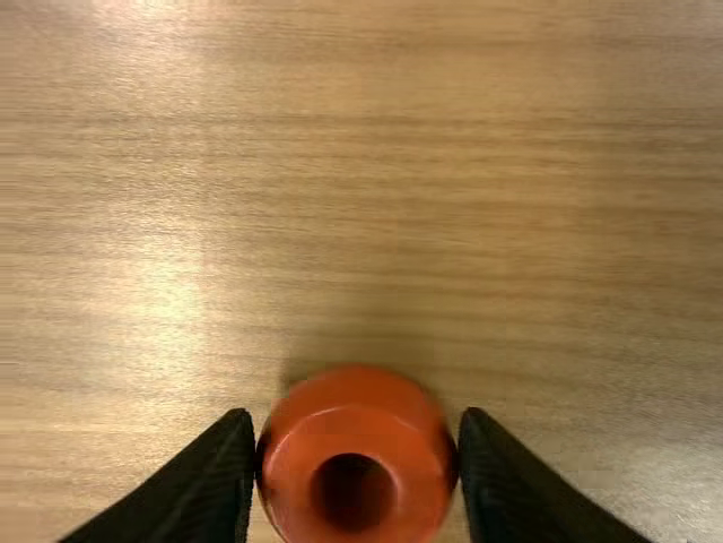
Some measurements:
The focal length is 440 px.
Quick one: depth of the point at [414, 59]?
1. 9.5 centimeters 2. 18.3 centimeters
1

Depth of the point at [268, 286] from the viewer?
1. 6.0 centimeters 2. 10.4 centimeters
2

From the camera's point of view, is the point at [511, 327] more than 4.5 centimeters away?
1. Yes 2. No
1

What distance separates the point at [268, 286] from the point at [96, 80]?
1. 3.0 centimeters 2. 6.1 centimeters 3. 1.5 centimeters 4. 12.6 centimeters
2

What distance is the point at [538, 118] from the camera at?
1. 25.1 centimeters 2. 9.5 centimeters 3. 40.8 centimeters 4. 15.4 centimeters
2

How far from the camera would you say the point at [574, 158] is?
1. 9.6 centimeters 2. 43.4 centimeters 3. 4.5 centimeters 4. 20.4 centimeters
1

